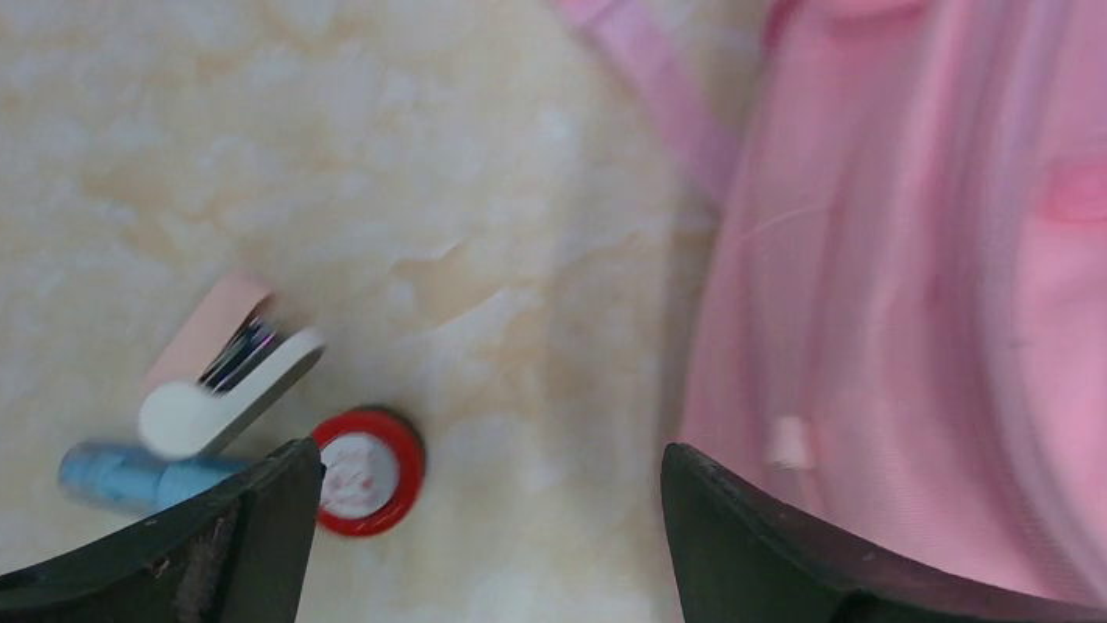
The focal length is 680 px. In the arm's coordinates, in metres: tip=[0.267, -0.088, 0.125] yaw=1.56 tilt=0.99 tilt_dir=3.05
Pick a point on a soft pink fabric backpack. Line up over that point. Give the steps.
Soft pink fabric backpack: pixel (913, 390)
Where the gripper would land: (454, 457)
Gap right in the picture ~ 0.100 m
Gap up in the picture ~ 0.016 m
Picture right, in the arm's axes = (cos(yaw), sin(yaw)) = (cos(1.56), sin(1.56)) = (0.011, 1.000)
Picture up, in the arm's axes = (-sin(yaw), cos(yaw)) = (-1.000, 0.011)
Move = gap right * picture right + gap up * picture up = 0.100 * (0.011, 1.000) + 0.016 * (-1.000, 0.011) = (-0.015, 0.100) m
Goal = tip + move = (0.267, -0.088) + (-0.015, 0.100) = (0.252, 0.012) m
Length of the move = sqrt((-0.015)**2 + 0.100**2) = 0.101 m
Lined up before moving (within 0.02 m)? 0.101 >= 0.02, so no
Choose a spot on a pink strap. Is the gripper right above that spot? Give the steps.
Pink strap: pixel (670, 97)
Where the gripper would land: (454, 457)
Gap right in the picture ~ 0.088 m
Gap up in the picture ~ 0.148 m
Picture right, in the arm's axes = (cos(yaw), sin(yaw)) = (cos(1.56), sin(1.56)) = (0.011, 1.000)
Picture up, in the arm's axes = (-sin(yaw), cos(yaw)) = (-1.000, 0.011)
Move = gap right * picture right + gap up * picture up = 0.088 * (0.011, 1.000) + 0.148 * (-1.000, 0.011) = (-0.147, 0.090) m
Goal = tip + move = (0.267, -0.088) + (-0.147, 0.090) = (0.120, 0.002) m
Length of the move = sqrt((-0.147)**2 + 0.090**2) = 0.172 m
Lined up (within 0.02 m)? 0.172 >= 0.02, so no
